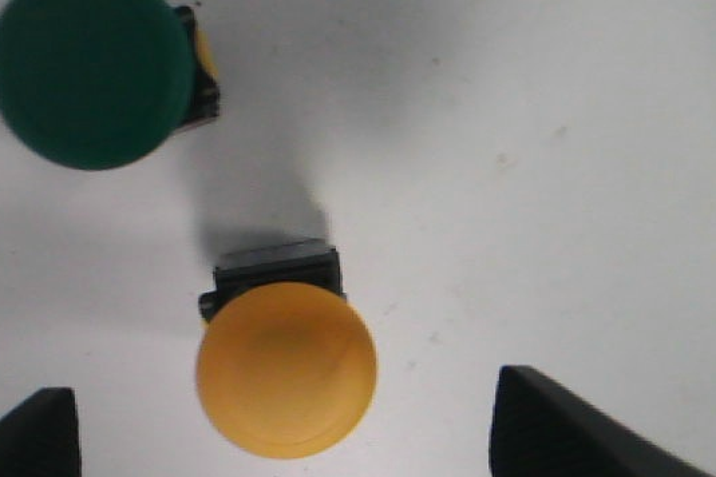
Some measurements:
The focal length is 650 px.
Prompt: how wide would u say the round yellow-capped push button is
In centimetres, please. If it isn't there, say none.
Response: 4.0

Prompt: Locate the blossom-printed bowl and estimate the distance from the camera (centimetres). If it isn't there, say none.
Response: none

